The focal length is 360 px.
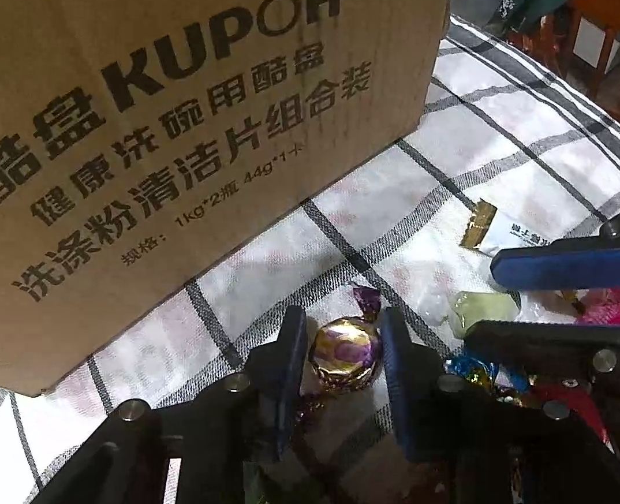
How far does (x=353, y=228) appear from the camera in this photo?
0.15 metres

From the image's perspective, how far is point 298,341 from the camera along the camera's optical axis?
10.3 cm

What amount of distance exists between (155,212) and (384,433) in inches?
4.03

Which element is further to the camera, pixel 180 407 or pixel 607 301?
pixel 607 301

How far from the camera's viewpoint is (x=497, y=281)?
12.1 centimetres

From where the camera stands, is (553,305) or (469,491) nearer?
(469,491)

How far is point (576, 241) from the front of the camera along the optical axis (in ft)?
0.32

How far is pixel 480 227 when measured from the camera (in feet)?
0.46

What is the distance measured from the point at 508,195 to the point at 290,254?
108 mm

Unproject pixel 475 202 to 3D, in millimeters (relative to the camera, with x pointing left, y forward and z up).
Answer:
(-77, 151, 22)

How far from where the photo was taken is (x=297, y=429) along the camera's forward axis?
0.11 metres

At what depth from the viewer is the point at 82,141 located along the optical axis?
65mm

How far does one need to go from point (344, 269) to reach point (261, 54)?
87 millimetres

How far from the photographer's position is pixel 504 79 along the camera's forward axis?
0.20 meters

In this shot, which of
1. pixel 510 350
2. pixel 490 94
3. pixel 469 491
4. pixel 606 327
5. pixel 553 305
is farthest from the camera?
pixel 490 94

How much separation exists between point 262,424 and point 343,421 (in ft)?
0.16

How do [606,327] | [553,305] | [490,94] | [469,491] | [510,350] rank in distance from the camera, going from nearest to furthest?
[469,491] < [606,327] < [510,350] < [553,305] < [490,94]

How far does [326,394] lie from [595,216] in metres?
0.16

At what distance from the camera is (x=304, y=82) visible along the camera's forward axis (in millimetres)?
98

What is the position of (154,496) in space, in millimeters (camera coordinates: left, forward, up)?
(33, 56, -51)

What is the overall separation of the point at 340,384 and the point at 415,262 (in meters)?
0.06

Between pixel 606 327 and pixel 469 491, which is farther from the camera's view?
pixel 606 327

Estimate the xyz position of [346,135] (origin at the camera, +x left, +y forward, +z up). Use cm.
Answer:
(-1.4, 13.4, 4.5)
